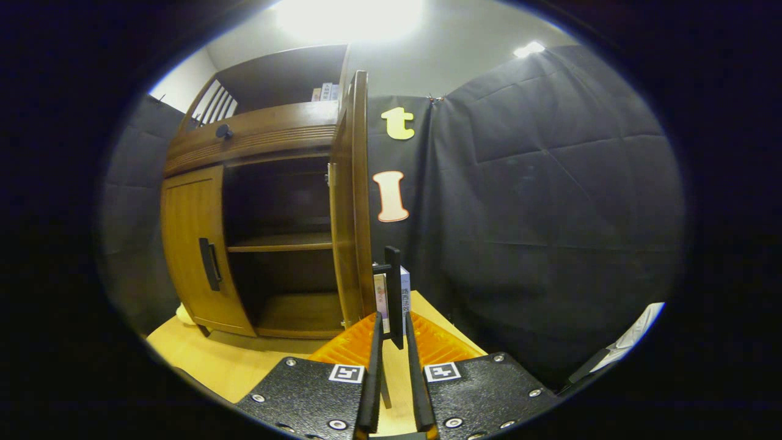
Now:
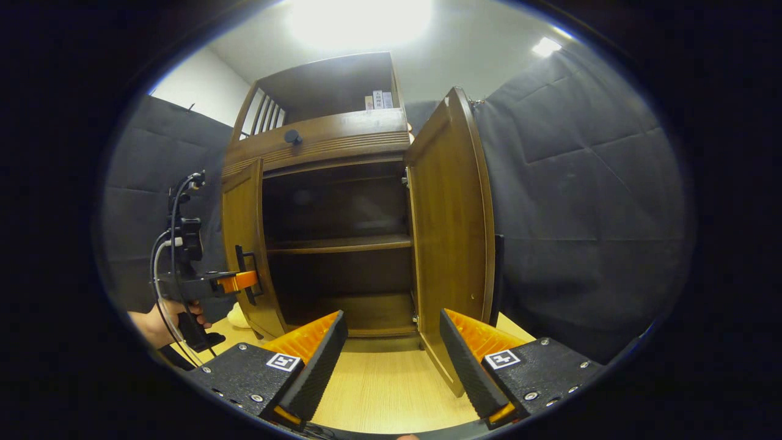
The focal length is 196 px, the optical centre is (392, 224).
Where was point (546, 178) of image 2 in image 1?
[495, 179]
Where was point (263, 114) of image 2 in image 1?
[213, 106]
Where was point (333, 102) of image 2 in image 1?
[282, 94]
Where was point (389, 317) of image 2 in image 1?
[324, 318]
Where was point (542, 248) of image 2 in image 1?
[487, 250]
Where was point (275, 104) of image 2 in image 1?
[229, 95]
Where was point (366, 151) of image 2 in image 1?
[293, 147]
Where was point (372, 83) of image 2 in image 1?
[322, 75]
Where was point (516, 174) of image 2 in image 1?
[464, 173]
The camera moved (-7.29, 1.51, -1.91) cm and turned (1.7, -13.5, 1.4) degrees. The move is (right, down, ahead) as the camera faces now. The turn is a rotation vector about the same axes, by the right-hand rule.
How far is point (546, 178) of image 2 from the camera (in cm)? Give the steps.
Match in image 1: (495, 179)
Lens distortion: too large to triangulate
Estimated depth ≈ 63.9 cm
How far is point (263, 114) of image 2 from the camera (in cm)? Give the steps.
Match in image 1: (213, 106)
Lens distortion: too large to triangulate
Estimated depth ≈ 59.1 cm
